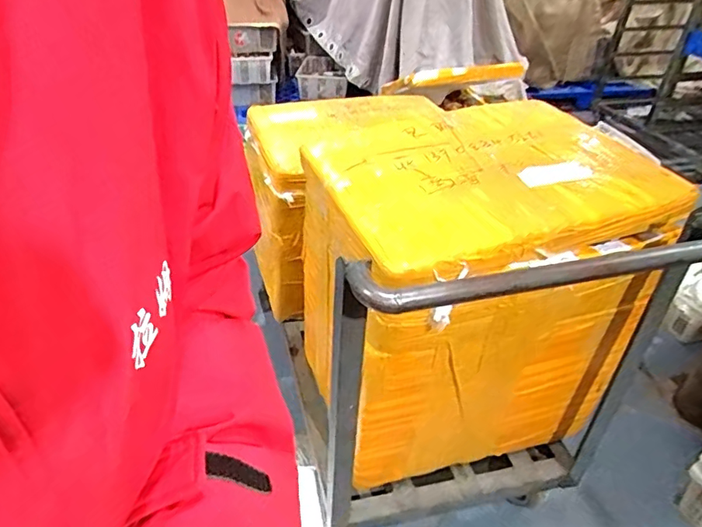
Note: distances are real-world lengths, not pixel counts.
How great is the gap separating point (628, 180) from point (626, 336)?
331 millimetres

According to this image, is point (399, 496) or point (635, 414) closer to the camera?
point (399, 496)

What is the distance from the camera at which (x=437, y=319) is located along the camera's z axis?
2.640 ft

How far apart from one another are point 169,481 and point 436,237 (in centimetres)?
61.5

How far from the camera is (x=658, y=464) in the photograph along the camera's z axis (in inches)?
58.68

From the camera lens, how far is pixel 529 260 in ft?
2.669

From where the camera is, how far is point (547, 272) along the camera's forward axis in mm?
689

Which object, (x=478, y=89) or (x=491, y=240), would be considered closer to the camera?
(x=491, y=240)

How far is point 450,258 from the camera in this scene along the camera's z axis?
2.590ft

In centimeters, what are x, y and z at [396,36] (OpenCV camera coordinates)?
(23.1, -117.9, 267.6)

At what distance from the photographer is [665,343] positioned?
1.792m

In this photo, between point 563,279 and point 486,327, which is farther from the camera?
point 486,327

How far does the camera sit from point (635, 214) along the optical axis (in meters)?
0.881

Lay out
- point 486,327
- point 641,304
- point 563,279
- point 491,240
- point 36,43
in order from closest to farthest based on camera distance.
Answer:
point 36,43
point 563,279
point 491,240
point 486,327
point 641,304

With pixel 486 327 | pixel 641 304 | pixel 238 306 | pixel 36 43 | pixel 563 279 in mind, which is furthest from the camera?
pixel 641 304

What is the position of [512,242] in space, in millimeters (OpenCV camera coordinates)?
(241, -32, 794)

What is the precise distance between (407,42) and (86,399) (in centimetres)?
275.4

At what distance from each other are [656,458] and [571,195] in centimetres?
103.1

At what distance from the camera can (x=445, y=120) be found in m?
1.110

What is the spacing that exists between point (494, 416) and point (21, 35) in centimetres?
109.3

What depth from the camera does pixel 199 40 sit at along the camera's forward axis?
9.21 inches

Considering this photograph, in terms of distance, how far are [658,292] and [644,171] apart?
0.281 metres

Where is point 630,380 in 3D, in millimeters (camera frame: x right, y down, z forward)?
(897, 378, 1736)
